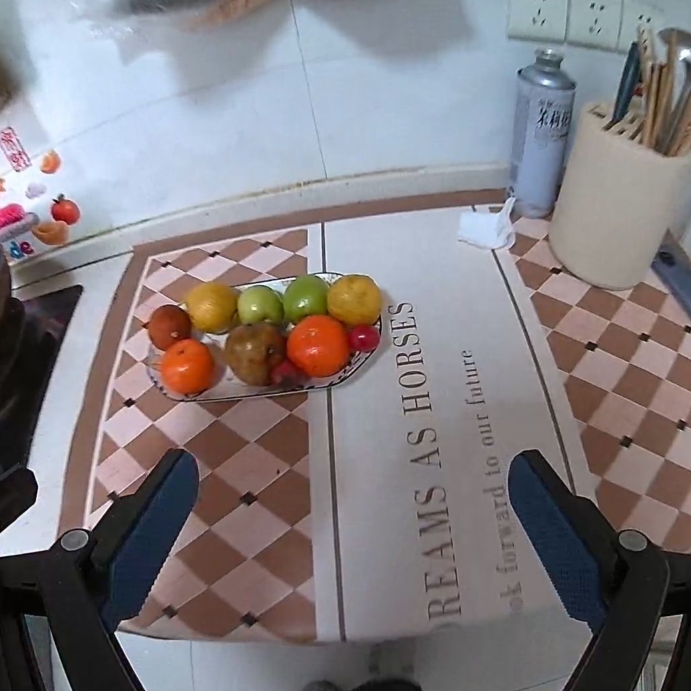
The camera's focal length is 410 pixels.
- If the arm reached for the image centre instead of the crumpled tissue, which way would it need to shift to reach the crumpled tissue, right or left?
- right
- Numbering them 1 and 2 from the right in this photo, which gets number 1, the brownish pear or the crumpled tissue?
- the crumpled tissue
